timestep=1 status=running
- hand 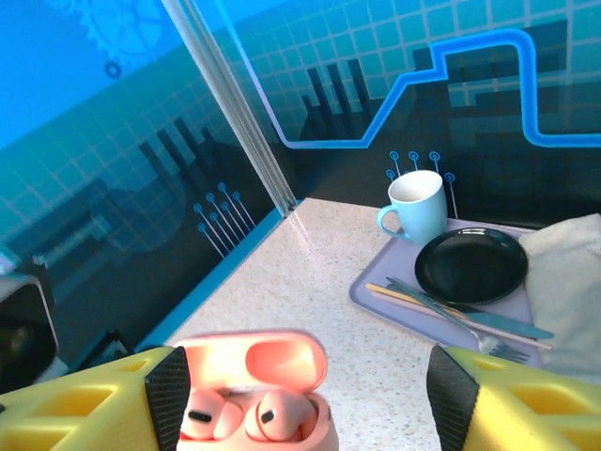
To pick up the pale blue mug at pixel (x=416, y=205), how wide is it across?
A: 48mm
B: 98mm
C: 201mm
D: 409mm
B

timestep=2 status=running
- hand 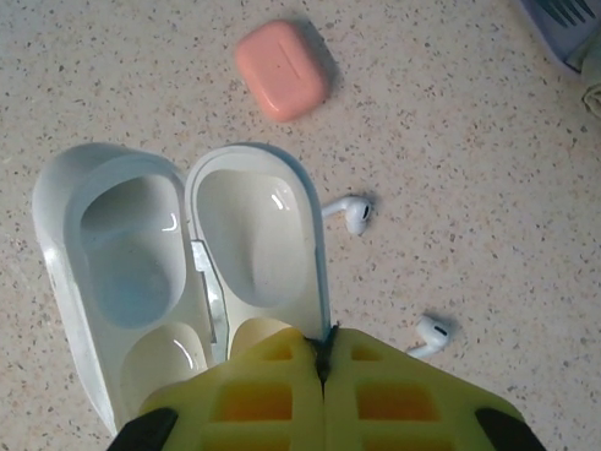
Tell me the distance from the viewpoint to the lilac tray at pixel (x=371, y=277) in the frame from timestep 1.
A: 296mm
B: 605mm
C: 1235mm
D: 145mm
B

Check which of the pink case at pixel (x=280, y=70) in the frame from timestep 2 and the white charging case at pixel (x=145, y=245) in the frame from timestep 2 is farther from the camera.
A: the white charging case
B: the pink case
B

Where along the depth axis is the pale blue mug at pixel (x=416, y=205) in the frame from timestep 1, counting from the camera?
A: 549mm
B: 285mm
A

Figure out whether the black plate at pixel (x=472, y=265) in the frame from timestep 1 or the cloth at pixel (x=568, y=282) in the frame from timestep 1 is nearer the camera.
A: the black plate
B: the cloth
B

